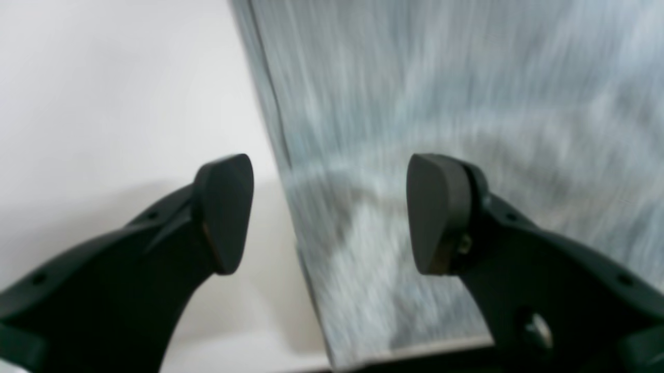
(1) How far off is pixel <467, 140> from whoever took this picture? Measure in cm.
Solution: 14.4
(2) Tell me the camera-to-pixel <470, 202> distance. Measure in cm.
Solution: 7.3
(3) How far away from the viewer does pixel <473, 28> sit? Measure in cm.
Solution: 14.1
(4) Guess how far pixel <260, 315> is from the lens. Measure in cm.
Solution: 18.3
